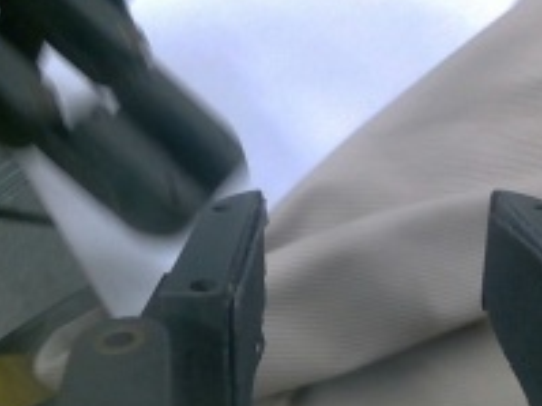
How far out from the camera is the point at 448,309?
151 mm

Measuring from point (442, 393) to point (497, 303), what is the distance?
6.1 cm

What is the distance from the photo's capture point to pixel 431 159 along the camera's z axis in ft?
0.582

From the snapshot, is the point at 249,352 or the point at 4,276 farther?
the point at 4,276

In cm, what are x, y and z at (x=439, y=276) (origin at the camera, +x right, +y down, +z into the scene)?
(4.5, 2.0, 15.5)

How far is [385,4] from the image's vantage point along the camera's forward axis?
0.232 metres

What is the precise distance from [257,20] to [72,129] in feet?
0.408

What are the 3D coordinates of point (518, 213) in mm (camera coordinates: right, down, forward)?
(39, 2, 90)

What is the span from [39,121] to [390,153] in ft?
0.328

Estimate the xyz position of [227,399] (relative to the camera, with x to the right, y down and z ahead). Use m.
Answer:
(-0.005, 0.024, 0.074)

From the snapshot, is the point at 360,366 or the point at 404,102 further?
the point at 404,102

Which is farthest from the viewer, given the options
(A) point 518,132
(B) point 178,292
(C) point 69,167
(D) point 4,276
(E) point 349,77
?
(D) point 4,276

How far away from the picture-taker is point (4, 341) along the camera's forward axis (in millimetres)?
399

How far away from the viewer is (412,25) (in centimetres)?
22.1

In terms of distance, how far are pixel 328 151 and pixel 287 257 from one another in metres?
0.046

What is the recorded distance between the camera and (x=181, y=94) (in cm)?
16.9

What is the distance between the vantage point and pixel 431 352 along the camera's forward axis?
0.497 ft

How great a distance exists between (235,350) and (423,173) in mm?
117

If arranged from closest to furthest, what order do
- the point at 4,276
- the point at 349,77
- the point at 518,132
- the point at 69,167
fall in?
the point at 69,167, the point at 518,132, the point at 349,77, the point at 4,276

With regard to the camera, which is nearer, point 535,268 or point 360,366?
point 535,268

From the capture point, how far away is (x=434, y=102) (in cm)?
19.2

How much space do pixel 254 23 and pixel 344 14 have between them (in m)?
0.037

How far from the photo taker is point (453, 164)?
0.174 metres
